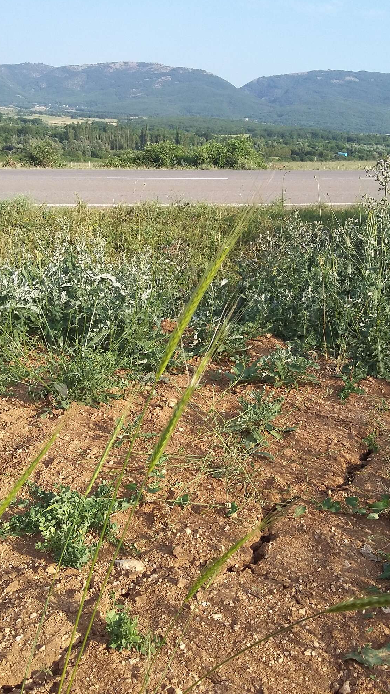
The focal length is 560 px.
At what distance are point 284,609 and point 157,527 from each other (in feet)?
2.22

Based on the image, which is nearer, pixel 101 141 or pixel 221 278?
pixel 221 278

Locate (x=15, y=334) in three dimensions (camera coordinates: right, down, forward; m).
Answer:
(-1.10, -0.08, 3.46)

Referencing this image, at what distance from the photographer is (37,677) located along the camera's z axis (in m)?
1.74

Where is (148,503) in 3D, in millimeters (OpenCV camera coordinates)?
(-213, 712, 2568)

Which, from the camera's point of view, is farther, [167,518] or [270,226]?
[270,226]

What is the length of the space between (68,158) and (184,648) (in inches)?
1106

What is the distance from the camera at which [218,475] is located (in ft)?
8.81

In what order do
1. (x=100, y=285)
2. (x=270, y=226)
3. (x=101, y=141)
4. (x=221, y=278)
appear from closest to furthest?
1. (x=100, y=285)
2. (x=221, y=278)
3. (x=270, y=226)
4. (x=101, y=141)

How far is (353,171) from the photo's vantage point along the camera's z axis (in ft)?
70.0

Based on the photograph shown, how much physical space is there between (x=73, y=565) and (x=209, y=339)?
1.91m

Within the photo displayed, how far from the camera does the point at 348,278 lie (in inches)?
161

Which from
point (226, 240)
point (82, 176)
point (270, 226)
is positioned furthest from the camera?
point (82, 176)

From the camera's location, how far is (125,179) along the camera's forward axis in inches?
587

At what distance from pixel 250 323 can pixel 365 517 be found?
1865mm

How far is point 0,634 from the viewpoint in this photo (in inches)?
73.3

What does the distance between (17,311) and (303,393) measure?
198 centimetres

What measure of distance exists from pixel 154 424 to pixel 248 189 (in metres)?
11.7

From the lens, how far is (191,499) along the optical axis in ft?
8.42

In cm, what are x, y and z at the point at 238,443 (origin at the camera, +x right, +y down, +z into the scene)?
(22, 49, 288)

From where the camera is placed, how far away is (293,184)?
14.2 metres

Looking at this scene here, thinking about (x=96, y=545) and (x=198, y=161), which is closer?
(x=96, y=545)

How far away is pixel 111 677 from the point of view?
5.65 ft
